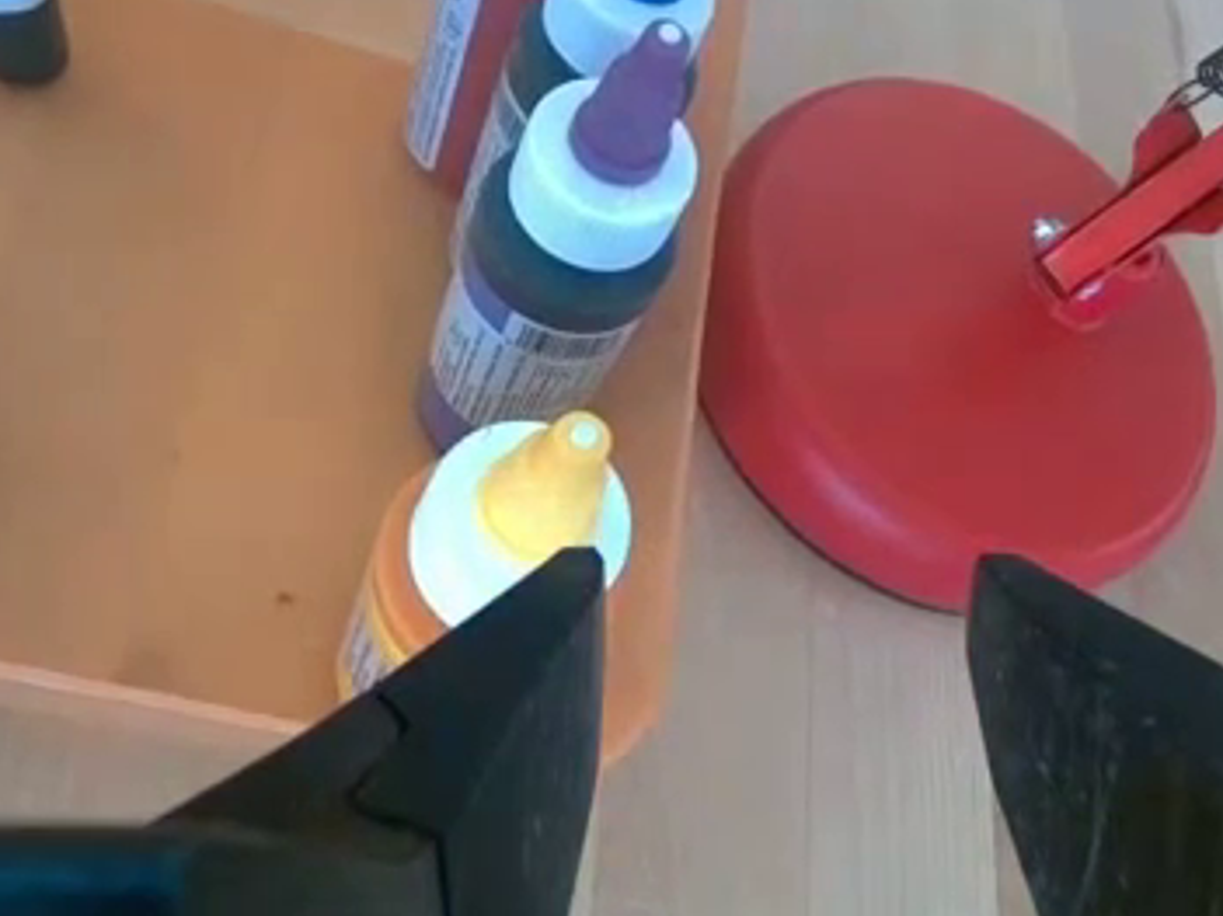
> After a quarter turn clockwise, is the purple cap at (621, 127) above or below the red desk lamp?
Above.
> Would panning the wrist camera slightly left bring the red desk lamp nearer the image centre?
No.
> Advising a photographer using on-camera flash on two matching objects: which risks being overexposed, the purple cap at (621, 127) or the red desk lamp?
The purple cap.
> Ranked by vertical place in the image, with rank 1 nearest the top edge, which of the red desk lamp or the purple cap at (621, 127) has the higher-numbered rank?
The red desk lamp.
